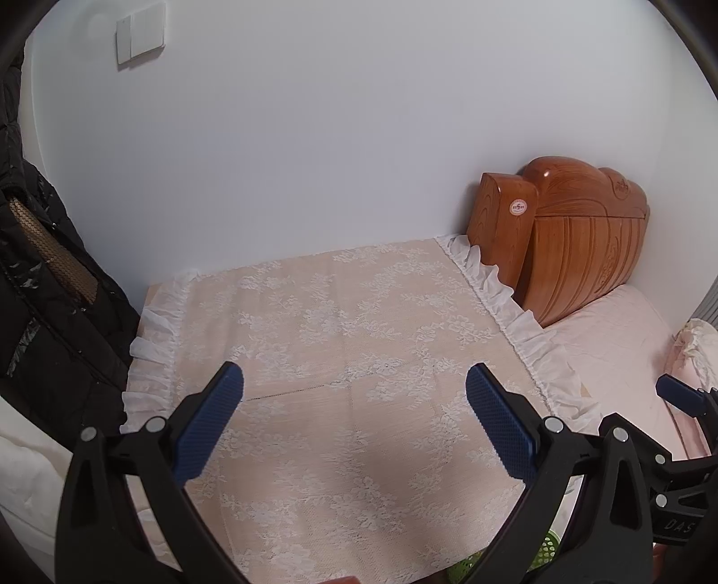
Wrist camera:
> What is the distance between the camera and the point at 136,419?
287 millimeters
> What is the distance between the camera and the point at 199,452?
69 millimeters
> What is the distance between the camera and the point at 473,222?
585 millimeters
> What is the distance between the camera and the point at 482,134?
481 millimeters
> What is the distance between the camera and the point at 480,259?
588 millimeters
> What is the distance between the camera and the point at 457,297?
501 millimeters
